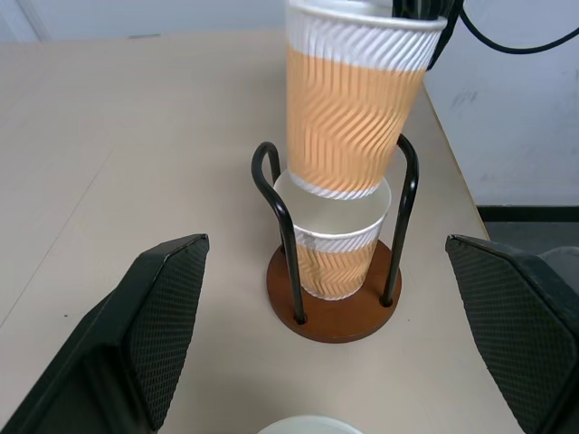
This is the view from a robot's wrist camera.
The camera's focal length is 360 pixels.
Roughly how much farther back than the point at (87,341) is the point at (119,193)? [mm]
From the viewpoint, the point at (119,193) is farther than the point at (87,341) by approximately 303 millimetres.
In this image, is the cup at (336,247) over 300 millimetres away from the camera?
no
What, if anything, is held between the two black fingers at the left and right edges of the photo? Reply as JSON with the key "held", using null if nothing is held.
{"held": null}
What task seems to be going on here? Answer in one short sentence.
One paper cup is being stacked into or lifted out of another in a round holder.
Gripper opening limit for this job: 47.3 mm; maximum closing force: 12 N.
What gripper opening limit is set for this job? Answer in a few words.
47.3 mm
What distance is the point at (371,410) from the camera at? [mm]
Seen from the camera, the point at (371,410) lies at a depth of 217 millimetres.
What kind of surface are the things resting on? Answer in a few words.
A plain beige tabletop
